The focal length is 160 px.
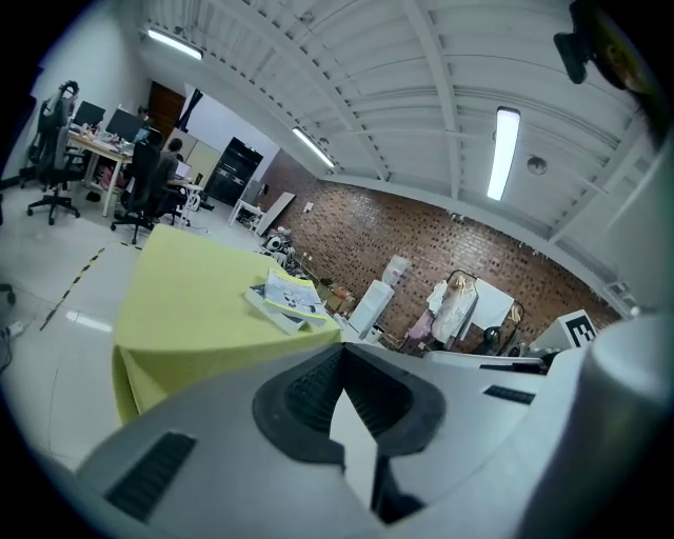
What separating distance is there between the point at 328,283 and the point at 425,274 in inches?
64.55

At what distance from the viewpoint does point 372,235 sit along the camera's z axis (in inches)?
119.71

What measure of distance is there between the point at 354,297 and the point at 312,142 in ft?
10.570

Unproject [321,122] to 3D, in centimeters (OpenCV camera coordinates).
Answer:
(-35.1, -287.5, 249.2)

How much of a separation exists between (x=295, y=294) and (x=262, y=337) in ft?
0.657

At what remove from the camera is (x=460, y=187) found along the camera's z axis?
2207 mm

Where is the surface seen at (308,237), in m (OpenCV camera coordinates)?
(-0.816, -0.793, 4.045)

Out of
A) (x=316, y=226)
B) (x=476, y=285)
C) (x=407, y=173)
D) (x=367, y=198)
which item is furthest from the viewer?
(x=316, y=226)

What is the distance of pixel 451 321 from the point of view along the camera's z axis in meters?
1.532

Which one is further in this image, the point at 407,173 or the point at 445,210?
the point at 407,173

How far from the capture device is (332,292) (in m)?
2.486

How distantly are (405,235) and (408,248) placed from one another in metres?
0.265

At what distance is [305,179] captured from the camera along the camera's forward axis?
4.920 metres

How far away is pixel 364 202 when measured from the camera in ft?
10.976

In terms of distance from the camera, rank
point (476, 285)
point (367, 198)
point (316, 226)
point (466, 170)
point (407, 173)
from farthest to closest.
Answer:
point (316, 226)
point (367, 198)
point (407, 173)
point (466, 170)
point (476, 285)

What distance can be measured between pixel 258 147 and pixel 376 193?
21.336ft

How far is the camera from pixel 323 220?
389.1 centimetres

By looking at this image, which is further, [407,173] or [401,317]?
[407,173]

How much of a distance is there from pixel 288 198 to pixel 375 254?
150.35 inches

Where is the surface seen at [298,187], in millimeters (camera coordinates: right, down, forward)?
(-1399, -2740, 5026)

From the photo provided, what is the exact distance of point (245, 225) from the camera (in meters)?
4.799

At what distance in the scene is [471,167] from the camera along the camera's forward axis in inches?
66.22

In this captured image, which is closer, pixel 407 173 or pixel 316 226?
pixel 407 173
